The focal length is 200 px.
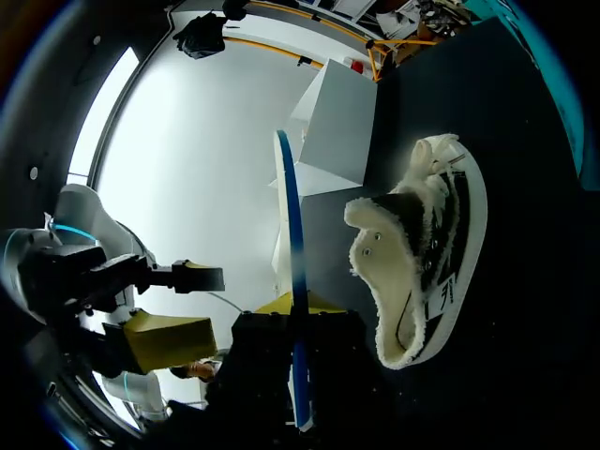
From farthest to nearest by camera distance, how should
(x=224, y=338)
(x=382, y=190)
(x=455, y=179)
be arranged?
(x=224, y=338) > (x=382, y=190) > (x=455, y=179)

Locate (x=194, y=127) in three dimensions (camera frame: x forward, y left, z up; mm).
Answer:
(1299, 868, 787)

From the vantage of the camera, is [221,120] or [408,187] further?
[221,120]

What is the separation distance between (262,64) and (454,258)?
80.04 inches

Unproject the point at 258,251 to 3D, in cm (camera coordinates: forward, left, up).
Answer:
(158.6, 35.2, -23.1)

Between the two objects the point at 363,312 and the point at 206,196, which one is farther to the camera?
the point at 206,196

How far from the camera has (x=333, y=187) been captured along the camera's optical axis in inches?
18.52

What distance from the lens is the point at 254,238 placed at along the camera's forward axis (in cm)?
156.6

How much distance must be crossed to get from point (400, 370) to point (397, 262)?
151 mm

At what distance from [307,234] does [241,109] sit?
4.492 ft

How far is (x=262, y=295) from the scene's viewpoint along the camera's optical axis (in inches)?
64.48

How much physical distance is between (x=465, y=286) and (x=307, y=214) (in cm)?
55.2

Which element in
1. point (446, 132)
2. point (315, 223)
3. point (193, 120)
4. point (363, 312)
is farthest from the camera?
point (193, 120)

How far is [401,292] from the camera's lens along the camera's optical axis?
7.10 inches

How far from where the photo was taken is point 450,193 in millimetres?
135

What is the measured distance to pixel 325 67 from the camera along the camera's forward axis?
348 mm

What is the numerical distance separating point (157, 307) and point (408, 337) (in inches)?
75.46

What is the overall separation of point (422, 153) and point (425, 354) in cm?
19.8

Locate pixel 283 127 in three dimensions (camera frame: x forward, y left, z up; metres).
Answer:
(1.534, 0.149, 0.821)

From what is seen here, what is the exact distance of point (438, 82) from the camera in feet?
0.66

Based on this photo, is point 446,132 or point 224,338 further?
point 224,338

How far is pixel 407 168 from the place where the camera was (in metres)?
0.27
